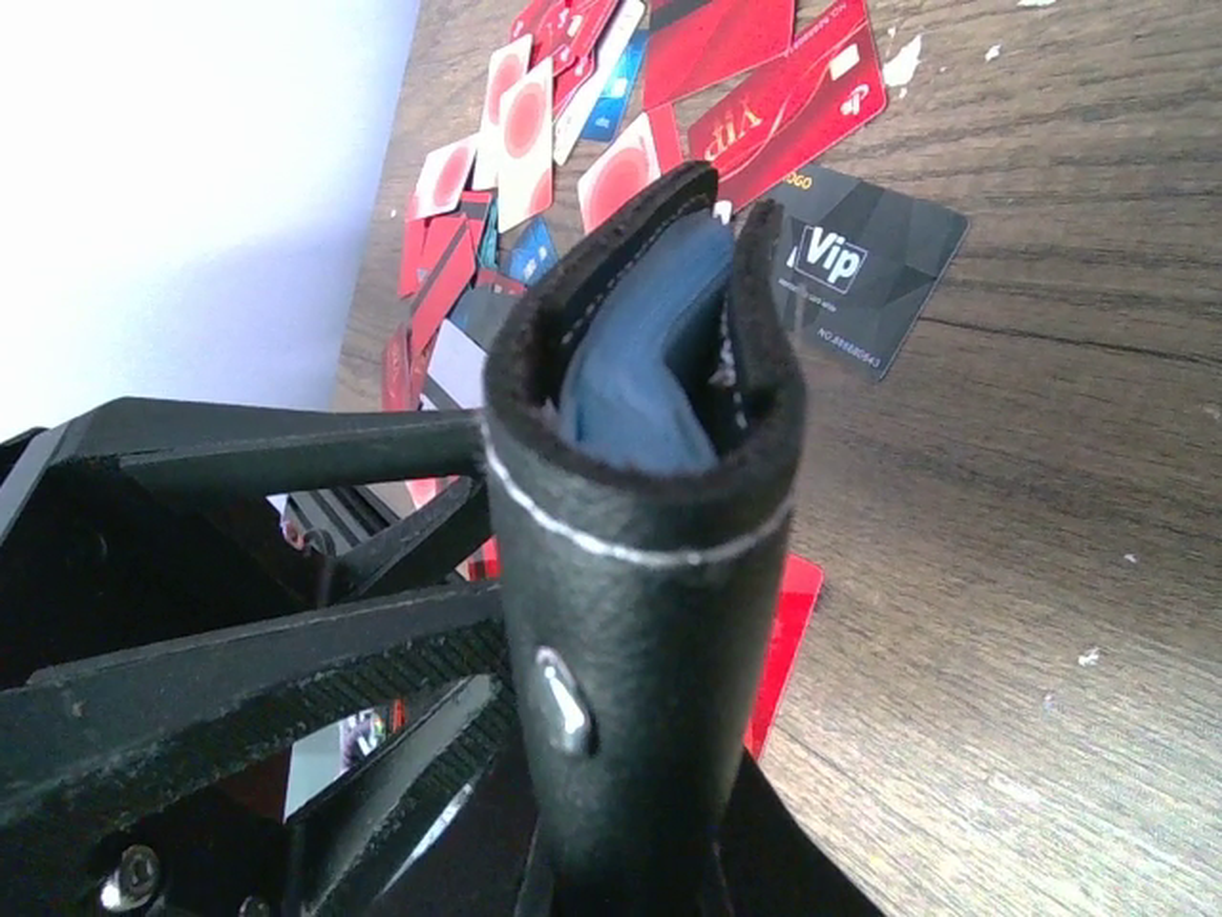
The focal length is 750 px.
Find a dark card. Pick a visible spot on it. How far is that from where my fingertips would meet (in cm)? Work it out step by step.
Where the fingertips would meet: at (619, 727), depth: about 9.5 cm
Dark card: at (867, 249), depth: about 23.9 cm
Ahead = object depth - fingertip depth = 23.9 - 9.5 = 14.4 cm
Right of the fingertips: about 8.2 cm
Down from the fingertips: about -10.2 cm
Distance = sqrt(ahead^2 + right^2 + down^2) = sqrt(14.4^2 + 8.2^2 + (-10.2)^2) = 19.5 cm
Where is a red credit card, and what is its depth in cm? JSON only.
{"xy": [816, 94], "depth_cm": 26.3}
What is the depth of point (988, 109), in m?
0.213
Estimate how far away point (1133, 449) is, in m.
0.174
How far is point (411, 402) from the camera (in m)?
0.500
